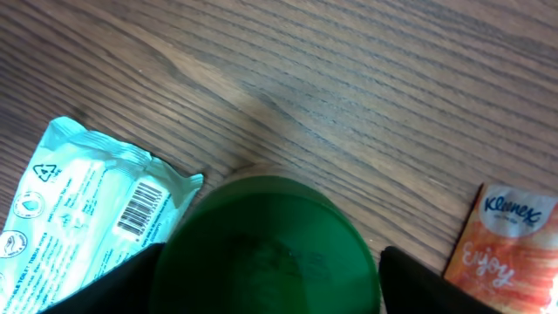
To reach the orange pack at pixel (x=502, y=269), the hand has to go right.
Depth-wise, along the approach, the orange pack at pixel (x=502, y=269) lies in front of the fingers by 1.2in.
